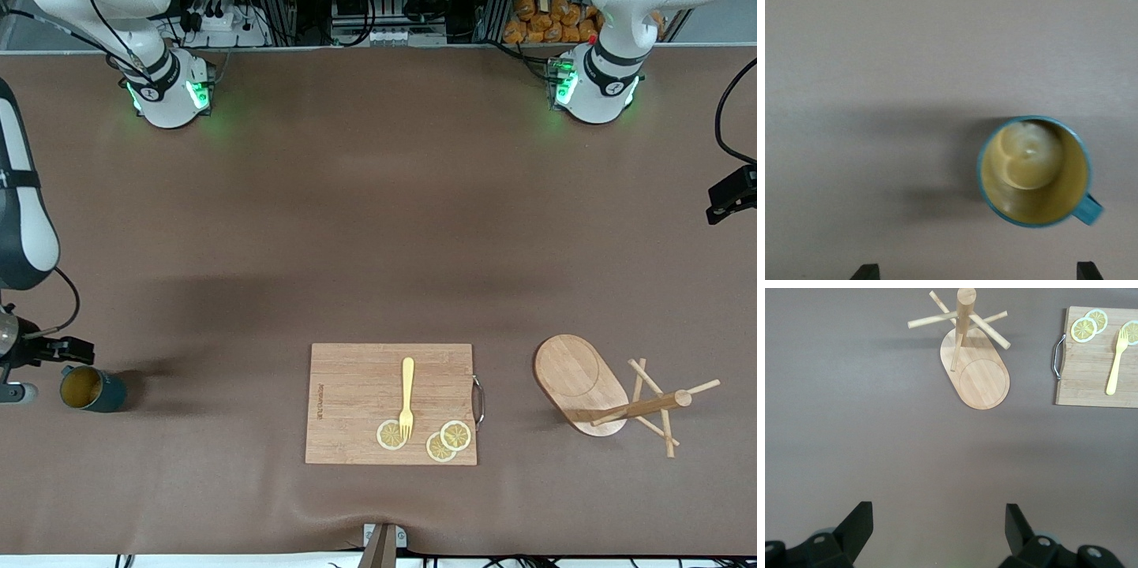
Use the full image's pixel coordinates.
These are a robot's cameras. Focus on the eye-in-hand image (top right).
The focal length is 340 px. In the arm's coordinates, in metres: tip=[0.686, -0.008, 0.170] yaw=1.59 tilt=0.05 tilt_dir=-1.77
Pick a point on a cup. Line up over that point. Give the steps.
Cup: at (1034, 171)
Where the gripper would land: (996, 192)
Gap right in the picture ≈ 0.037 m
Gap up in the picture ≈ 0.015 m
Picture right, in the arm's axes = (cos(yaw), sin(yaw)) = (cos(1.59), sin(1.59)) = (-0.019, 1.000)
Picture up, in the arm's axes = (-sin(yaw), cos(yaw)) = (-1.000, -0.019)
Move = gap right · picture right + gap up · picture up = 0.037 · (-0.019, 1.000) + 0.015 · (-1.000, -0.019) = (-0.016, 0.037) m
New position = tip + move = (0.686, -0.008) + (-0.016, 0.037) = (0.670, 0.029) m
Distance to move = √((-0.016)² + 0.037²) = 0.040 m
Lined up before moving (within 0.02 m)? 0.040 ≥ 0.02, so no
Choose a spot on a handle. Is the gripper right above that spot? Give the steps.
Handle: at (1090, 209)
Where the gripper would land: (996, 192)
Gap right in the picture ≈ 0.078 m
Gap up in the picture ≈ -0.003 m
Picture right, in the arm's axes = (cos(yaw), sin(yaw)) = (cos(1.59), sin(1.59)) = (-0.019, 1.000)
Picture up, in the arm's axes = (-sin(yaw), cos(yaw)) = (-1.000, -0.019)
Move = gap right · picture right + gap up · picture up = 0.078 · (-0.019, 1.000) + (-0.003) · (-1.000, -0.019) = (0.002, 0.078) m
New position = tip + move = (0.686, -0.008) + (0.002, 0.078) = (0.688, 0.070) m
Distance to move = √(0.002² + 0.078²) = 0.078 m
Lined up (within 0.02 m)? 0.078 ≥ 0.02, so no
